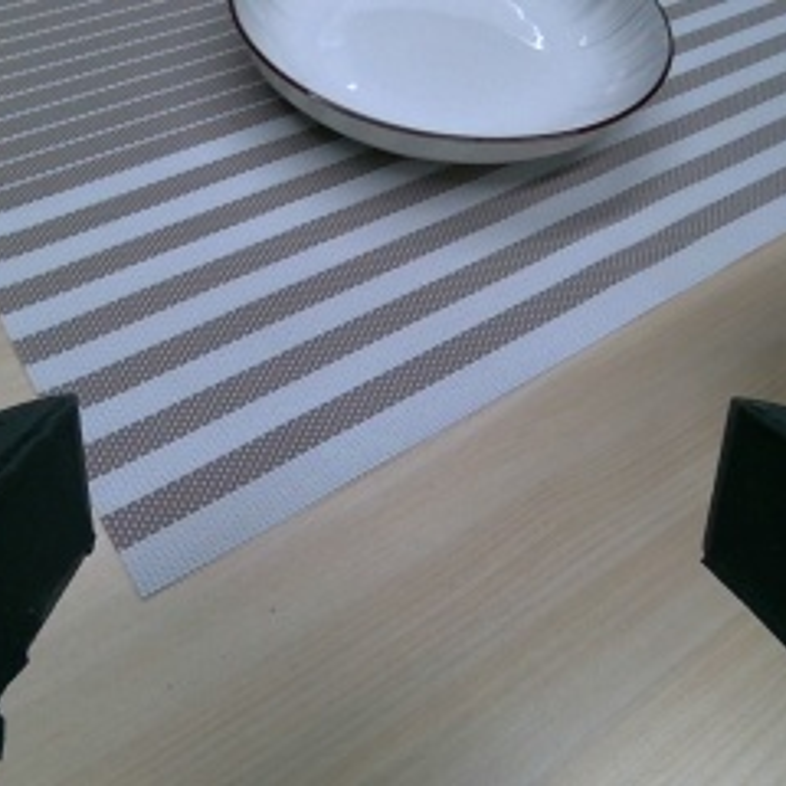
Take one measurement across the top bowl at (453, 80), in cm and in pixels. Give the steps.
Physical size ≈ 14.9 cm
Edges: (270, 81), (663, 81)
Apparent size = 663 − 270 = 393 px
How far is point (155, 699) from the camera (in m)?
0.169
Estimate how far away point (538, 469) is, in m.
0.210
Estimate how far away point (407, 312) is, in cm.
23.9
